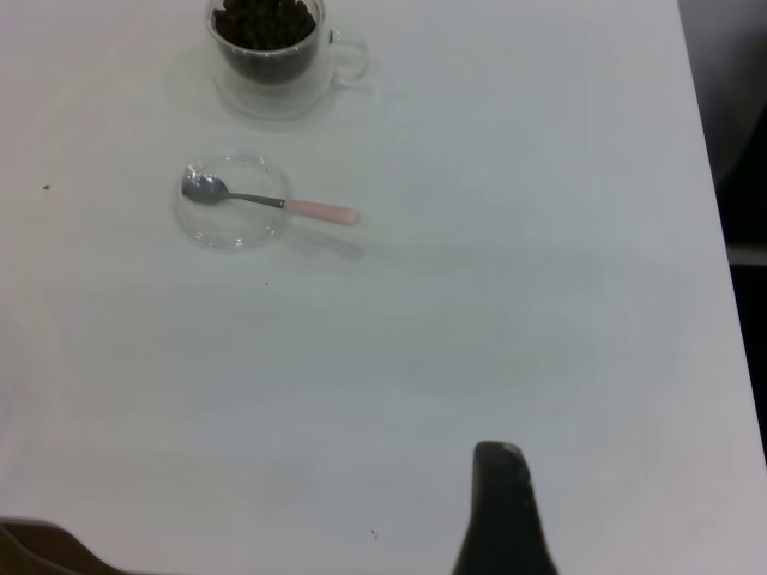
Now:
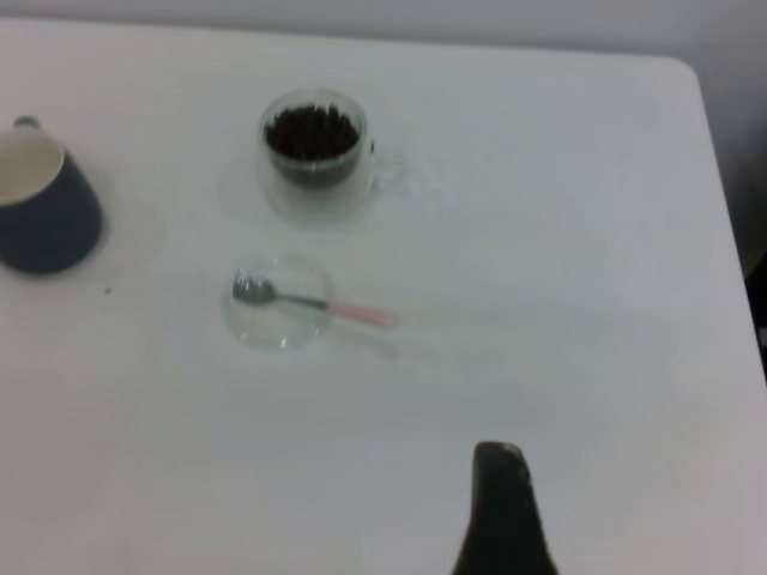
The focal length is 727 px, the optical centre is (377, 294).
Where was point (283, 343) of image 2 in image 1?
[239, 242]
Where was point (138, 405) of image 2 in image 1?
[84, 307]
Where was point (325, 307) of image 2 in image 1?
[282, 205]
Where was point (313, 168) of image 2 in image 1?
[266, 54]
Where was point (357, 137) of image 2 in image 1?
[315, 24]
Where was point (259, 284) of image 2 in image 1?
[211, 182]
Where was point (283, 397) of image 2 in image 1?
[238, 298]
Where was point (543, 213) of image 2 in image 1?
[509, 112]
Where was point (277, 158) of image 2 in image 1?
[227, 44]
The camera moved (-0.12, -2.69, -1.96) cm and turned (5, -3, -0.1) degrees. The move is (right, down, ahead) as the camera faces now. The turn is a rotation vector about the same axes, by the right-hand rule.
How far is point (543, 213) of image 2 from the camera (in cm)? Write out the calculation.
In image 1: (509, 112)
Lens distortion: small
Corrected for the turn = (509, 112) rotated by (-5, 3, 0.1) degrees = (546, 177)
Shift in y = 177 - 213 = -36 px
Pixels from centre = 177 - 294 = -117 px
Depth = (focal length * move down - pixels from centre * move ahead) / shift = (727 * (-2.69) - (-117) * (-1.96)) / (-36) = (-1955.63 - 229.32) / (-36) = -2184.95 / (-36) = 60.7 cm
